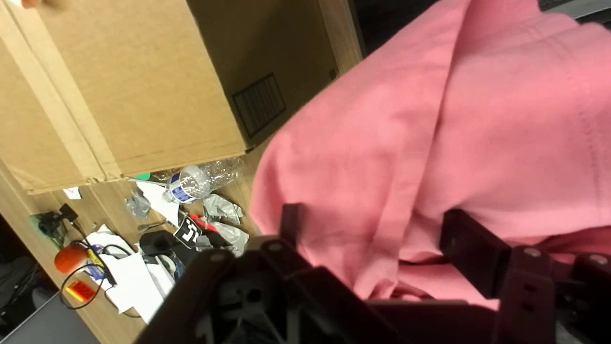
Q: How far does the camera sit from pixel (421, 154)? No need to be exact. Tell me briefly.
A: Its depth is about 143 mm.
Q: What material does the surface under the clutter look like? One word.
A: Wood
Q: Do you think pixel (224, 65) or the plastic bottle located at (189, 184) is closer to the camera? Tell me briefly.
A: Pixel (224, 65), I think.
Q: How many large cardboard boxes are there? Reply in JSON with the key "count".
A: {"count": 1}
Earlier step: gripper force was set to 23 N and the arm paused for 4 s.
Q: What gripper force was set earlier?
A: 23 N
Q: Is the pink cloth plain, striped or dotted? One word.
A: Plain
